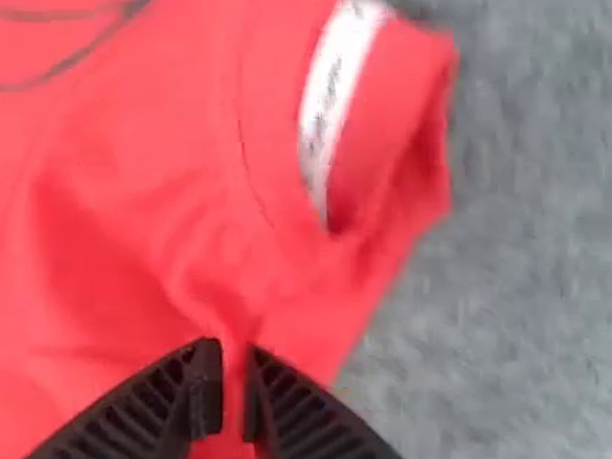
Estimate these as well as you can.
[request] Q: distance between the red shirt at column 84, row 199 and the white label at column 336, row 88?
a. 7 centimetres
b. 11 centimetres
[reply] a. 7 centimetres
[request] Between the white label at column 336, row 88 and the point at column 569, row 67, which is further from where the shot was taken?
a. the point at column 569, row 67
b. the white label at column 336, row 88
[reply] a. the point at column 569, row 67
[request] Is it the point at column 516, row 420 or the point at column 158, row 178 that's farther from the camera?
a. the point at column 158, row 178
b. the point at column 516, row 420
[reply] b. the point at column 516, row 420
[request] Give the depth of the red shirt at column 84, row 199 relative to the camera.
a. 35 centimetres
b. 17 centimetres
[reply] b. 17 centimetres
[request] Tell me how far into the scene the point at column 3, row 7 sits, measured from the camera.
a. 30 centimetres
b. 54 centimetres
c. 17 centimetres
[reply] c. 17 centimetres
